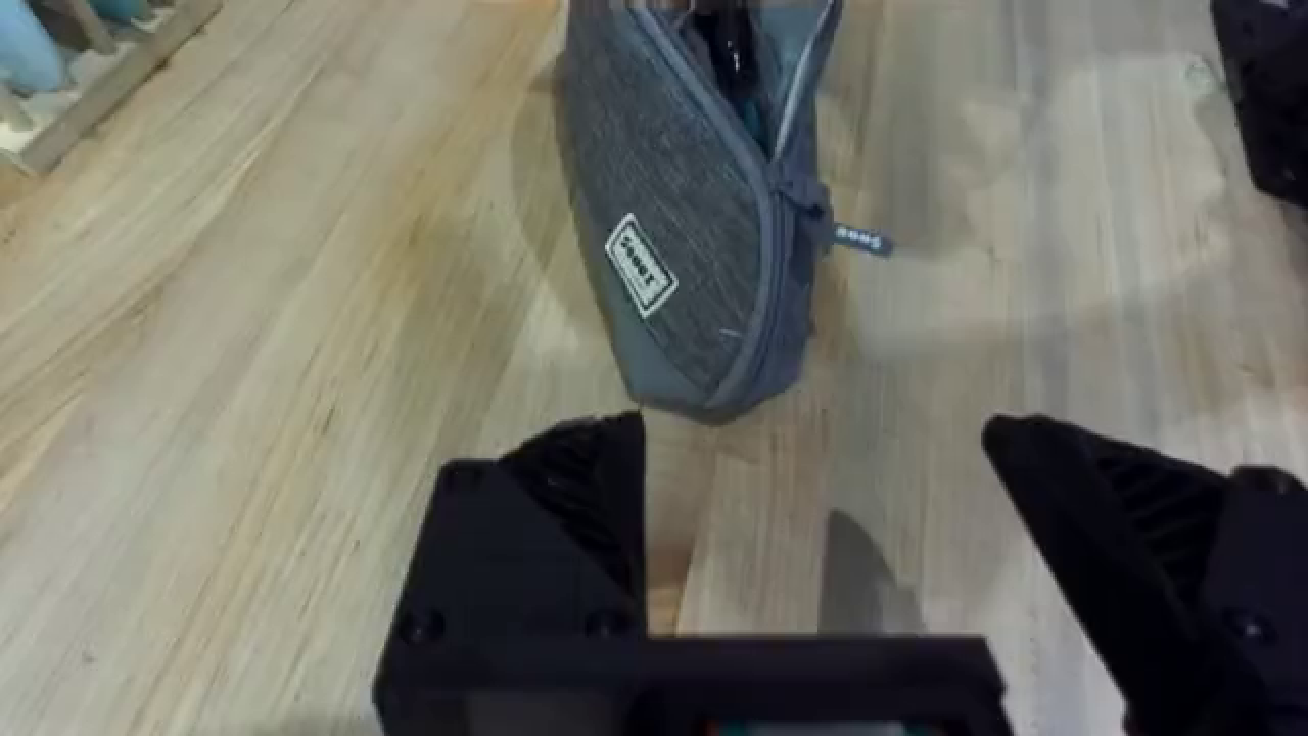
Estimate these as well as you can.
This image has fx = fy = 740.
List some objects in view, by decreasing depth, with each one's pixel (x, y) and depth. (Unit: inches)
- wooden rack: [113, 60], 12.7 in
- gray pencil case: [702, 238], 10.5 in
- black object: [522, 610], 3.4 in

